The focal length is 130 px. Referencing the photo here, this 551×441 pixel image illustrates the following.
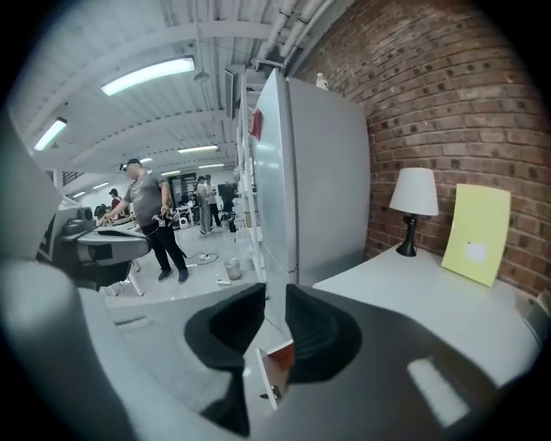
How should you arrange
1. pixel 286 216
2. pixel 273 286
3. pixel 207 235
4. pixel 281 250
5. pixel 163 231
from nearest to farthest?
1. pixel 286 216
2. pixel 281 250
3. pixel 273 286
4. pixel 163 231
5. pixel 207 235

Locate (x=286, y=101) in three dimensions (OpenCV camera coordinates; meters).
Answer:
(0.036, -0.438, 0.380)

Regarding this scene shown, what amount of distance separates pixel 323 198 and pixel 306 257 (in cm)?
26.5

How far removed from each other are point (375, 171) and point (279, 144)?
0.618 m

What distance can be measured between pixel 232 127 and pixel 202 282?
3918 mm

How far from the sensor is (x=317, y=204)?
514mm

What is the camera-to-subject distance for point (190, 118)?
7.056 feet

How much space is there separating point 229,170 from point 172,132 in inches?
86.99

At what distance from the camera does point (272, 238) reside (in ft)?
2.156

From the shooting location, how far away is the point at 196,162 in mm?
3967

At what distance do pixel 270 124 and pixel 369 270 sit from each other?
2.223 feet

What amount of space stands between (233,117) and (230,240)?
2.634 meters

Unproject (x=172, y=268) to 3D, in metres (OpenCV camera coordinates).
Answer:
(-1.686, 0.786, 1.711)

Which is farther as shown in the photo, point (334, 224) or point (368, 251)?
point (368, 251)

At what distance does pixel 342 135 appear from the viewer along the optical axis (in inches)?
19.66

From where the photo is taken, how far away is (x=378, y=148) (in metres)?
0.580

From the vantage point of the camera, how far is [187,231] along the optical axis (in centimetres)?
357.3

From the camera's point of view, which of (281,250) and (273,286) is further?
(273,286)

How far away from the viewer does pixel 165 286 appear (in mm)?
1286

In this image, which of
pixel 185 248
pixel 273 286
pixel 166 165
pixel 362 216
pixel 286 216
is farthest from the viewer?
pixel 166 165

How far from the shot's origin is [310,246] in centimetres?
54.3

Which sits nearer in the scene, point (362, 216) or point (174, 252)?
point (362, 216)

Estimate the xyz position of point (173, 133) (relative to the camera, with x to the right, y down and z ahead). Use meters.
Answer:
(-2.745, -2.320, 2.535)
